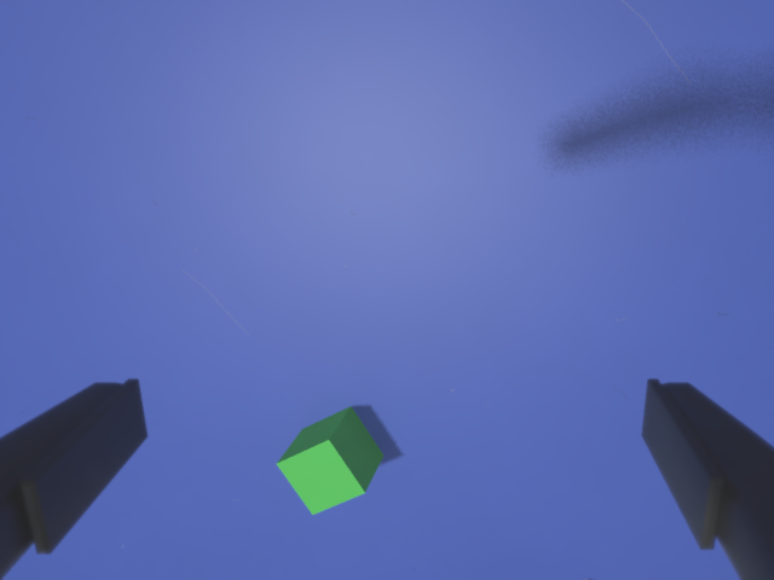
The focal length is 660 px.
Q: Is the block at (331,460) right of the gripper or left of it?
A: The answer is left.
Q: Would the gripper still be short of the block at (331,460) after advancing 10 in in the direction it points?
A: no
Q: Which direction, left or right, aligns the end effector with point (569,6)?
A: My answer: right.
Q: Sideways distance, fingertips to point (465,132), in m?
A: I'd say 0.016 m right.
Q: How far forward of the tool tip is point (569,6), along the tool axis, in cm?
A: 17.5 cm more.
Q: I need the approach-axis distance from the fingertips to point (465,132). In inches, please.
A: Estimated 7.2 in.
